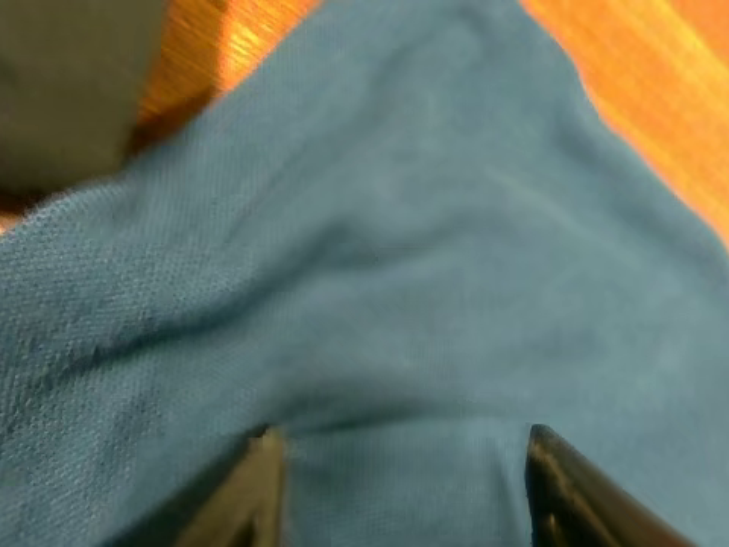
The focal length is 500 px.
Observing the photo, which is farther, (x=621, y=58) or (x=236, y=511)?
(x=621, y=58)

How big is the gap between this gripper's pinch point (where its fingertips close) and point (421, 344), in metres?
0.031

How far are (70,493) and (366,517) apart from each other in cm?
5.5

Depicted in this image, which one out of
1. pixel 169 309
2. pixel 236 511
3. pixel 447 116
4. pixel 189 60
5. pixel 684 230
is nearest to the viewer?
pixel 236 511

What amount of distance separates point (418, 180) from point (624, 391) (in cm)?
9.1

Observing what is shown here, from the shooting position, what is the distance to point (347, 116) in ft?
0.428

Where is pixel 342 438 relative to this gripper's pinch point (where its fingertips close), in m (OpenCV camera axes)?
(-0.012, 0.002, 0.014)

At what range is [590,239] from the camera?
16.0cm

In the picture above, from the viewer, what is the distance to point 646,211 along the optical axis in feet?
0.575

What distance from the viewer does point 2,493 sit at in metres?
0.083

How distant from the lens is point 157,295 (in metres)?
0.096

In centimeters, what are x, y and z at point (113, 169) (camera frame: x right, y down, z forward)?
(-4.2, -1.8, 8.7)

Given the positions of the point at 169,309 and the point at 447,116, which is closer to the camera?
the point at 169,309

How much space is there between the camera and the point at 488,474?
0.119 meters

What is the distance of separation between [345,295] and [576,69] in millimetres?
135

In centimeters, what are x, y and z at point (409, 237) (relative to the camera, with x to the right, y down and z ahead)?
(1.2, -0.9, 12.7)

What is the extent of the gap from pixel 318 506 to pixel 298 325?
0.038m

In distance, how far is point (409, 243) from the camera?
12.7 centimetres

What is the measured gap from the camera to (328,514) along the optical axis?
10.3 cm

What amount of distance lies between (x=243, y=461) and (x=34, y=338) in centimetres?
4.2

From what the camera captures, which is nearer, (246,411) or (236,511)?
(236,511)

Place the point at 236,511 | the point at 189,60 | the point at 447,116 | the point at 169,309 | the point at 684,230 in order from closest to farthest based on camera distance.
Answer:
1. the point at 236,511
2. the point at 169,309
3. the point at 189,60
4. the point at 447,116
5. the point at 684,230

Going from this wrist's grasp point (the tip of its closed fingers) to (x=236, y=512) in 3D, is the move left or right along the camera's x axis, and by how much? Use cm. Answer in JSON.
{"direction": "left", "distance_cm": 2.6}

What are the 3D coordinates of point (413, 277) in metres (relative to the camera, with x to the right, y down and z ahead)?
(0.013, 0.001, 0.125)

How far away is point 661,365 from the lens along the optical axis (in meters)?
0.157

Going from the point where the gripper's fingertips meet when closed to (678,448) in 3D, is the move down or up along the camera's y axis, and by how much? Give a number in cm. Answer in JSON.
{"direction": "down", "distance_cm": 2.3}
